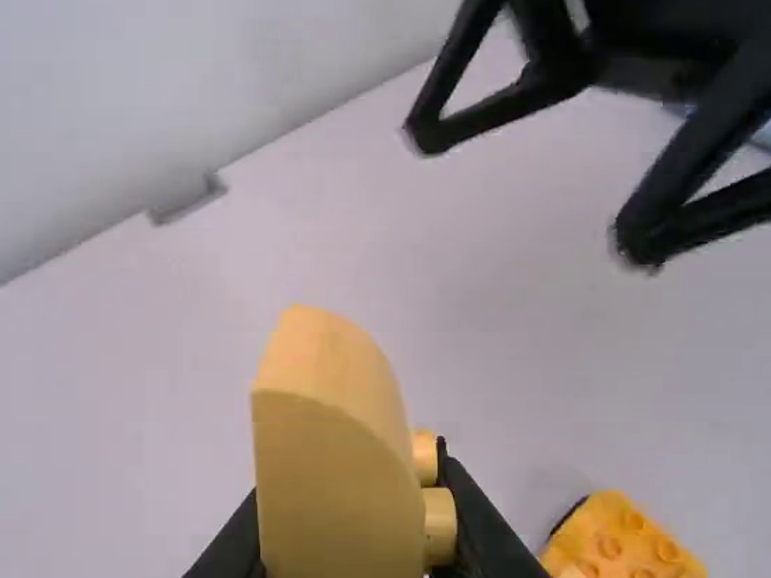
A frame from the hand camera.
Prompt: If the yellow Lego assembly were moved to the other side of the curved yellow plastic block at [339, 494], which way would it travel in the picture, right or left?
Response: left

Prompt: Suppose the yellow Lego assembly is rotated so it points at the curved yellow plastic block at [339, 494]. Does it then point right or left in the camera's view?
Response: left

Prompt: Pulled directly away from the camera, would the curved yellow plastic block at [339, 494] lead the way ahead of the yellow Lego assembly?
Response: no

